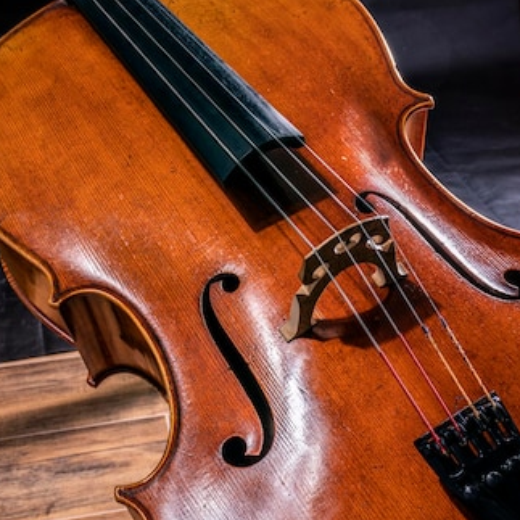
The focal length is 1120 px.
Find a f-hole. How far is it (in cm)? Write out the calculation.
Pixel: (242, 375)
Opposite edges: (214, 277), (256, 461)
Size in pixels = √((256 − 214)² + (461 − 277)²) = 189 px
Physical size ≈ 13.0 cm
Depth = focal length × physical size ÷ size in pixels = 1120 × 13.0 ÷ 189 = 77.0 cm
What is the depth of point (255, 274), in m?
0.834
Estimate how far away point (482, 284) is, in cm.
81.0
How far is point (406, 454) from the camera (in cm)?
71.6
